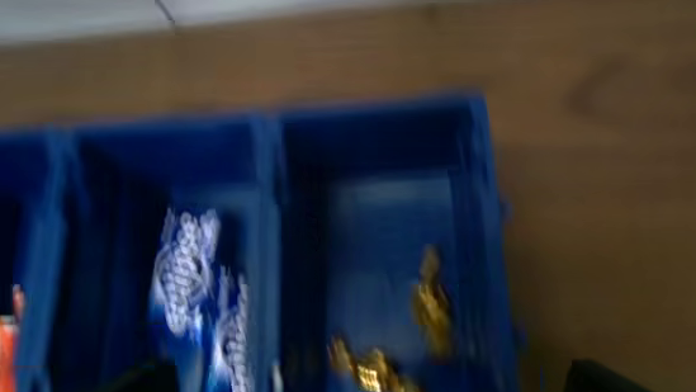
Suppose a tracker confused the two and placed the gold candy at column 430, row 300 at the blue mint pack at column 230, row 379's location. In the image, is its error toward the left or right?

Left

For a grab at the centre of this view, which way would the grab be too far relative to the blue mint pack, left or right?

Right

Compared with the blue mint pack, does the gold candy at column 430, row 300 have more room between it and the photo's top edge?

No

